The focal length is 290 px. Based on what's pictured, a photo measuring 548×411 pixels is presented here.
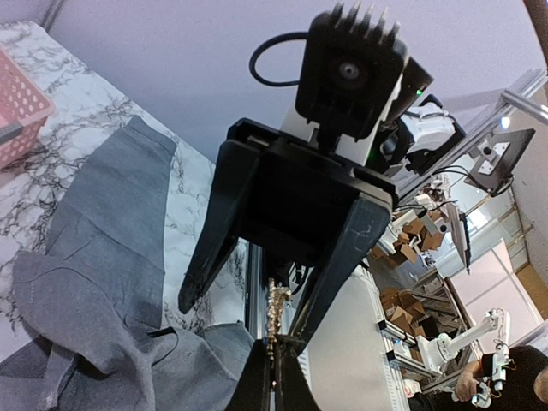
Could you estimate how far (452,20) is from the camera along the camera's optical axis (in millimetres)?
507

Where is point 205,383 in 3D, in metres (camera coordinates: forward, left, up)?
(0.239, 0.063, -0.175)

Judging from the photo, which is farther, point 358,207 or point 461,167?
point 461,167

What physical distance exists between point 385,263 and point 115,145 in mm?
4281

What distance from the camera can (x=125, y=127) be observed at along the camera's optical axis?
486 millimetres

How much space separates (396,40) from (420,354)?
111.1 cm

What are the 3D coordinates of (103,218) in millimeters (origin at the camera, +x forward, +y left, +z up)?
(340, 221, -23)

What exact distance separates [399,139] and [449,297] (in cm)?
313.7

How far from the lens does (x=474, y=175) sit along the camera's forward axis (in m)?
0.726

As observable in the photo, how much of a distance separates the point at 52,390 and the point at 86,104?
0.473 m

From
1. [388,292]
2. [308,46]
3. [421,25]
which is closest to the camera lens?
[308,46]

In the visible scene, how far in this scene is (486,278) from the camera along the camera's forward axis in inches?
115.53

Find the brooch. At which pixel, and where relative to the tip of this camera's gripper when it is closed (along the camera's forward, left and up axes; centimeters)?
[276,308], offset (-0.1, -0.1, 1.7)

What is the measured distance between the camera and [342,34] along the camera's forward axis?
85mm

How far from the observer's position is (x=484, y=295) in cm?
296.3

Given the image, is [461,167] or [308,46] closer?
[308,46]

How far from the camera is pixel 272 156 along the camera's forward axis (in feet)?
0.466

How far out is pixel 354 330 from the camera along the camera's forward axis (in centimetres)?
68.0
